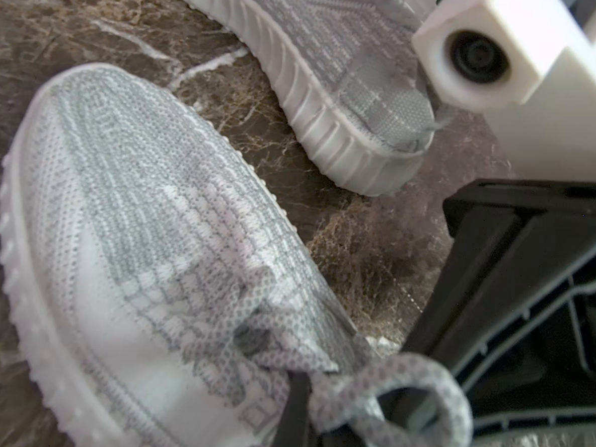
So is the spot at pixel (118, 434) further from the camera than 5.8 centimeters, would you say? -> yes
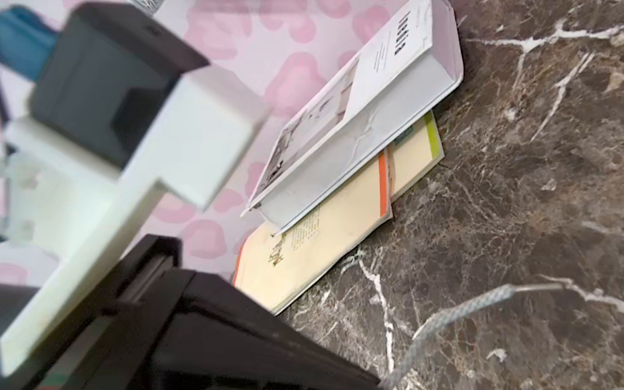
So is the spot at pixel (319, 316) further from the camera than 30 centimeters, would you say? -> yes
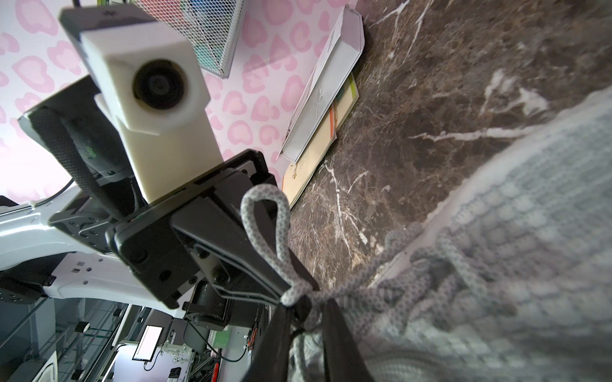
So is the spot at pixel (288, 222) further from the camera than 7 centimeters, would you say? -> yes
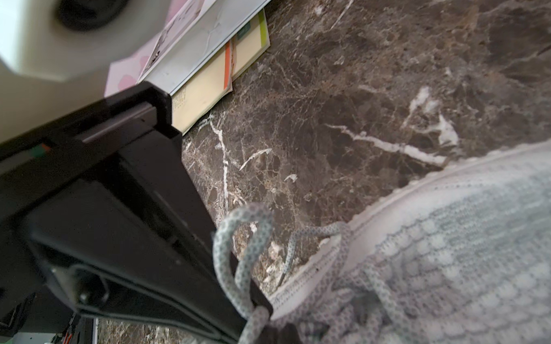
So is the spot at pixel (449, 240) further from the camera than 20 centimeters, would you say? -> no
